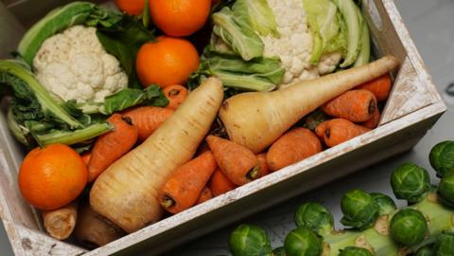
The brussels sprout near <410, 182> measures 4cm across.
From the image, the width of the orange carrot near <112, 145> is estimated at 3cm.
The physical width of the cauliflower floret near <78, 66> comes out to 11cm.
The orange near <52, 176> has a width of 7cm.
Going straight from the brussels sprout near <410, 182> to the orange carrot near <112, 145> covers 34cm.
